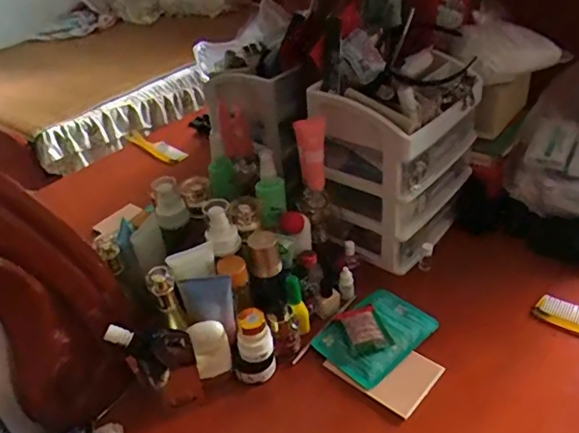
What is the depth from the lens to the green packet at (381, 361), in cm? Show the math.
Opposite edges: (340, 370), (411, 303)
True span across the line of sight ≈ 12.9 cm
Span in pixels = √((411 − 340)² + (370 − 303)²) = 98 px
Focal length ≈ 510 px
Depth = focal length × true span ÷ span in pixels = 510 × 12.9 ÷ 98 = 67.1 cm
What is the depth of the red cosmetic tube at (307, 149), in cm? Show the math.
Opposite edges: (314, 116), (314, 191)
True span across the line of sight ≈ 10.0 cm
Span in pixels = 191 − 116 = 75 px
Depth = focal length × true span ÷ span in pixels = 510 × 10.0 ÷ 75 = 68.0 cm
